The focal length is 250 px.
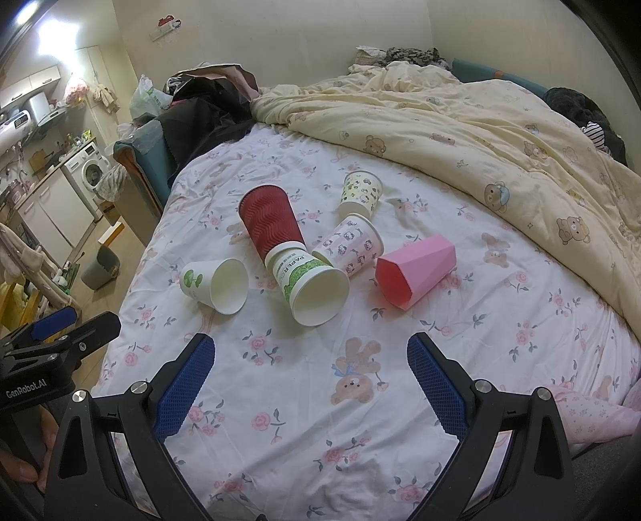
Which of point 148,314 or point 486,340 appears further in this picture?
point 148,314

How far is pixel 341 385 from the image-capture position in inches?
9.00

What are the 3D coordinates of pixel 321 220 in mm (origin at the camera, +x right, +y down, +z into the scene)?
(18, -78, 413)

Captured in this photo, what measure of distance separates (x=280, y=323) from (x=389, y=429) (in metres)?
0.177

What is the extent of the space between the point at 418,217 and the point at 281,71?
141.3cm

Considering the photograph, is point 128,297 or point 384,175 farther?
point 384,175

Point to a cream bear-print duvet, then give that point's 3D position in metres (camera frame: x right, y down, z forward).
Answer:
(480, 132), at (0.409, -0.322, 0.421)

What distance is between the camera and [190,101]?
2.400ft

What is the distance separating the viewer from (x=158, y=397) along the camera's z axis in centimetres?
6.2

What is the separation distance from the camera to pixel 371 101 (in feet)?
2.085

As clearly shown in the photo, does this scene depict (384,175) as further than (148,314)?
Yes

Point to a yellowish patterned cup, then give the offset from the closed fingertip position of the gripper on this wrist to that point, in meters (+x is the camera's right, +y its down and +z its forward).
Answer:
[360, 192], offset (0.077, -0.152, 0.237)

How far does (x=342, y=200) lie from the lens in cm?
37.4

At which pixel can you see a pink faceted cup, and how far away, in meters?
(416,268), 0.250 meters

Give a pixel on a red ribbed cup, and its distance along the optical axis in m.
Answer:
(270, 224), 0.329 m

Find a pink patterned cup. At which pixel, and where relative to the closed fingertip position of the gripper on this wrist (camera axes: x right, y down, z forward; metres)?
(352,244), offset (0.049, -0.063, 0.158)

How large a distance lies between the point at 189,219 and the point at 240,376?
1.145 feet

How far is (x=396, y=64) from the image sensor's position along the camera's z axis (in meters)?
0.879

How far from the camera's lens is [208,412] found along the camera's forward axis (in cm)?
22.5

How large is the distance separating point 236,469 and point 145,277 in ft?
1.095

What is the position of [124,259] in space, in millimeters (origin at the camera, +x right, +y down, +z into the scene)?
(-1232, -46, 1295)

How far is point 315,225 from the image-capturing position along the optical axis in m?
0.406
